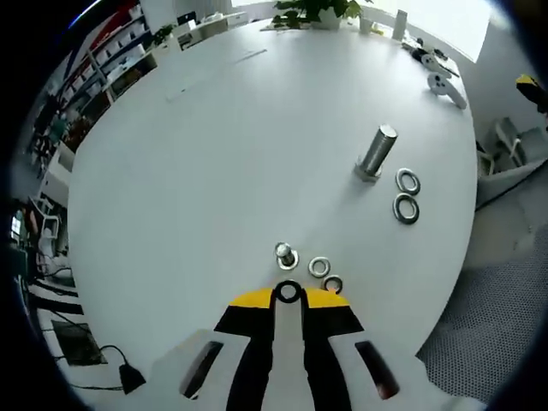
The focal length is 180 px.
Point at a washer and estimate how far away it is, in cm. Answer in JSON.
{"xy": [318, 274], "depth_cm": 15.3}
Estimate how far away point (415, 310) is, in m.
0.129
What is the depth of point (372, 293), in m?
0.143
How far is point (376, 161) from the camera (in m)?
0.160
